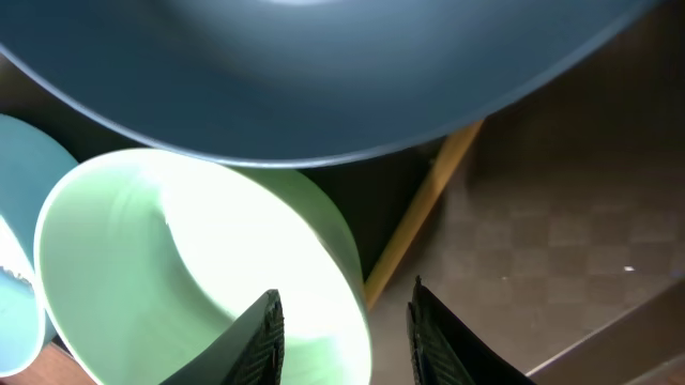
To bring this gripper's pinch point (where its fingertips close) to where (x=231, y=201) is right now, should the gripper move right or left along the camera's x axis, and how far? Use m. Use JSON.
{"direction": "left", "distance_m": 0.045}

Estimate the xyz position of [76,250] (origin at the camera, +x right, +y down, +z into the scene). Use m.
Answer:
(-0.099, 0.023, 0.129)

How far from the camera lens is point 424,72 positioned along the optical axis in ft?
0.311

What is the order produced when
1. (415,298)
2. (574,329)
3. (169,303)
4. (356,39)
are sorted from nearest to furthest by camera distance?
(415,298) < (356,39) < (574,329) < (169,303)

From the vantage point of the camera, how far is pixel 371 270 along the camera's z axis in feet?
0.463

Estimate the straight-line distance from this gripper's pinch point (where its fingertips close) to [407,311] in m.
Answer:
0.061

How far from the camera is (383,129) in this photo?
8.1 cm

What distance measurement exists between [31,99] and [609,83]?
0.221 metres

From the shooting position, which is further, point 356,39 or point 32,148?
point 32,148

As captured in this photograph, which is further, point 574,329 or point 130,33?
point 574,329

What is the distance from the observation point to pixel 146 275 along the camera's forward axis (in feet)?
0.510

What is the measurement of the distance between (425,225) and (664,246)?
79 millimetres

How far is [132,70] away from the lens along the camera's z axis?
10.6 centimetres

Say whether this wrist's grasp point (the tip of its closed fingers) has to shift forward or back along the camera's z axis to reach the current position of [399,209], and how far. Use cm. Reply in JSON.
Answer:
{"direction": "forward", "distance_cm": 3.6}

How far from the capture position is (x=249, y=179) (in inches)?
3.49

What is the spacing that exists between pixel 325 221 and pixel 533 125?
0.243 feet

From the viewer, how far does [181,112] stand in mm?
100

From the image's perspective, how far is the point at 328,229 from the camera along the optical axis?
10.6cm

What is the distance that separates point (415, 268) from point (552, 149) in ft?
0.213

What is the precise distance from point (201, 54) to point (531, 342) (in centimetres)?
16.6

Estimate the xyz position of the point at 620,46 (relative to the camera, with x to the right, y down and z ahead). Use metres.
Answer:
(0.082, -0.042, 0.100)

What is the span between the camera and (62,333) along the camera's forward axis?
0.130 metres

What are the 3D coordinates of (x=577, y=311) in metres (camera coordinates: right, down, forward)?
(0.090, 0.046, 0.131)

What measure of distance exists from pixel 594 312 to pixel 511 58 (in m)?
0.109

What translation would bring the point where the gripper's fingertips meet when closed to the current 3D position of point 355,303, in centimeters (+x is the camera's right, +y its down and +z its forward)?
(0.5, -0.4, 0.1)

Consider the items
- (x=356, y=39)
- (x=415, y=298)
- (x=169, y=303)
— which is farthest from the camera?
(x=169, y=303)

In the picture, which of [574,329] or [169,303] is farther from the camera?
[169,303]
